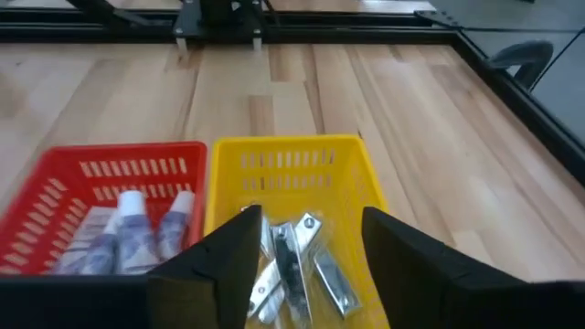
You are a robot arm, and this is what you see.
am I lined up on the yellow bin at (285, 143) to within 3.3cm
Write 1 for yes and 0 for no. 1
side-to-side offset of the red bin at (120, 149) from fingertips left: 13.3cm
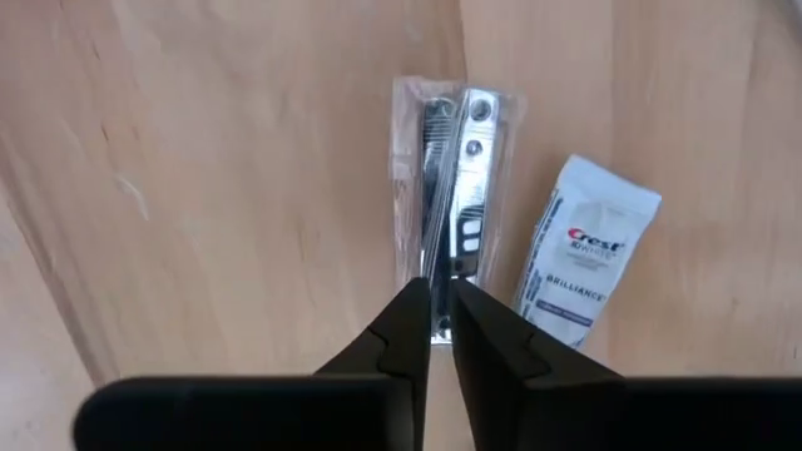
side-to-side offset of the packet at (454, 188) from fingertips right: 0.5cm
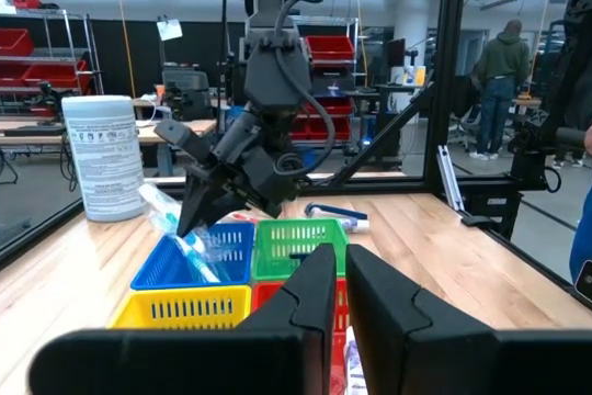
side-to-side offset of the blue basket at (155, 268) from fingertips left: 17.6cm
